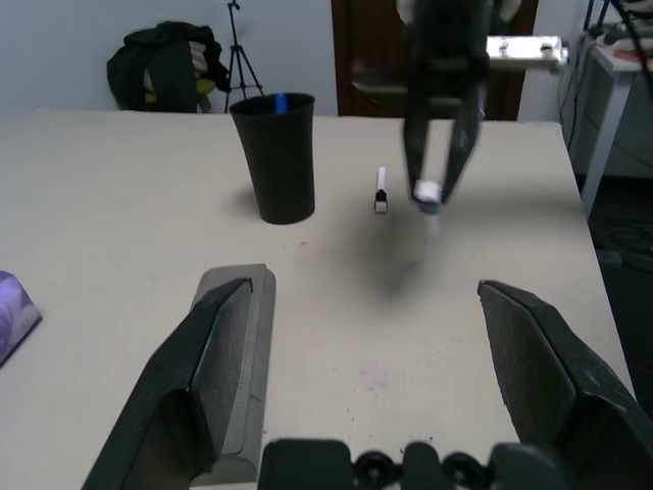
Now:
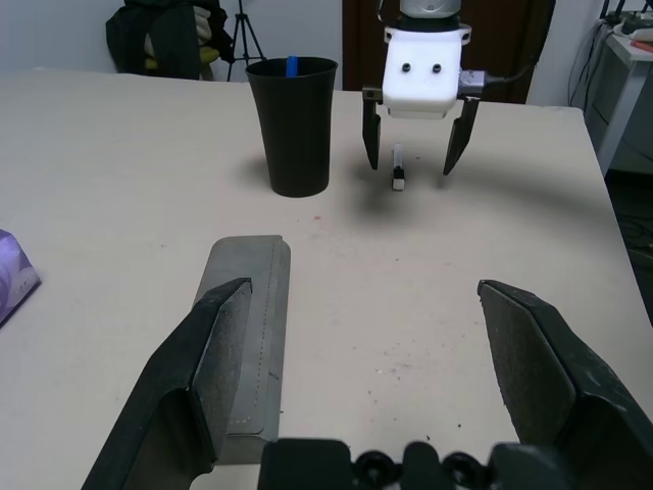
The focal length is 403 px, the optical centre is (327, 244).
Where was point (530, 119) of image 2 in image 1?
[512, 136]
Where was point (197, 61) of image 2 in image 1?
[194, 93]
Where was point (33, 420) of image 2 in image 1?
[31, 451]
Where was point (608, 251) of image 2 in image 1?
[581, 262]
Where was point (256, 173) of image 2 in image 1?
[246, 203]
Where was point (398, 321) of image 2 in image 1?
[377, 340]
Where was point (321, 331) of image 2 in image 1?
[304, 353]
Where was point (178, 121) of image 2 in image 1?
[173, 156]
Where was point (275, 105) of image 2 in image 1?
[258, 140]
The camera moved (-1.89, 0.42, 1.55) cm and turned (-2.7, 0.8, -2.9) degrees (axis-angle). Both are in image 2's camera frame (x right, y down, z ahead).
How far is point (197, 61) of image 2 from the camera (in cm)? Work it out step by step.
In image 1: (194, 93)
Lens distortion: small
Corrected for the turn = (194, 93) rotated by (2.7, -0.8, 2.9) degrees = (194, 63)
Disparity in x = 194 − 197 = -3 px, too small to triangulate
Estimated depth ≈ 156.0 cm
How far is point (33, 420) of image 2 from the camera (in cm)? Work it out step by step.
In image 1: (31, 451)
Lens distortion: small
Corrected for the turn = (31, 451) rotated by (2.7, -0.8, 2.9) degrees = (19, 415)
Disparity in x = 19 − 33 = -14 px
Pixels from centre = 19 − 327 = -308 px
Depth = (focal length × move right − pixels from centre × move ahead) / disparity = (403 × (-1.89) − (-308) × 1.55) / (-14) = (-761.67 − (-477.4)) / (-14) = -284.27 / (-14) = 20.3 cm
